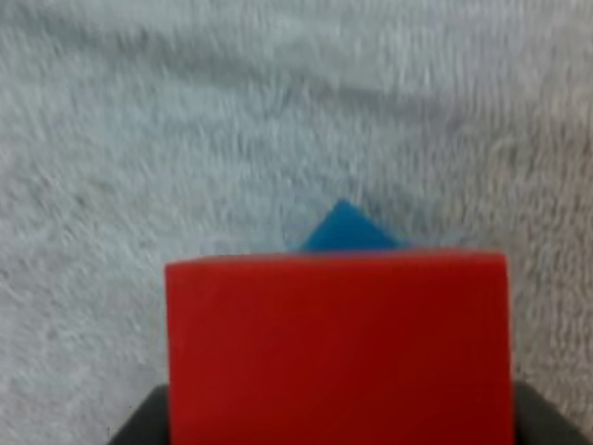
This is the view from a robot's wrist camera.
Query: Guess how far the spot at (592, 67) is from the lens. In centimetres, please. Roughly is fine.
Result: around 22 centimetres
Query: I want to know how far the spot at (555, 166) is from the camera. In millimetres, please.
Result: around 220 millimetres
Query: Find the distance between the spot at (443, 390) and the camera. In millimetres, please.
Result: around 103 millimetres
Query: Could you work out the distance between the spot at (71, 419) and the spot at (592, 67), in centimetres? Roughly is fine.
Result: around 17 centimetres
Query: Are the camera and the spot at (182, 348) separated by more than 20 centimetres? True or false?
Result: false
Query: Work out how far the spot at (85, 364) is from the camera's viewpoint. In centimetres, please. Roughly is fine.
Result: around 22 centimetres
